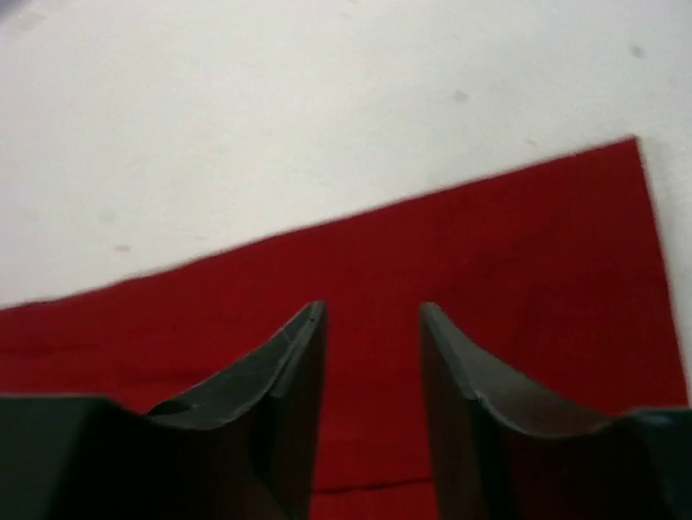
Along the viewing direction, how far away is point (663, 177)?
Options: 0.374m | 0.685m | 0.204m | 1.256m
0.204m
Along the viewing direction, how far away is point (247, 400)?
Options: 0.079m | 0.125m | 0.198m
0.079m
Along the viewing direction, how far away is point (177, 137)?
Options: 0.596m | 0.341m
0.341m
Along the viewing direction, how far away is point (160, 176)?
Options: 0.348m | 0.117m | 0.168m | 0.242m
0.348m
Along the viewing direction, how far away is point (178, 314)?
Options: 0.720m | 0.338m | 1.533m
0.338m
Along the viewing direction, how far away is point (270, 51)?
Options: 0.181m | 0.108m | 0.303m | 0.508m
0.303m
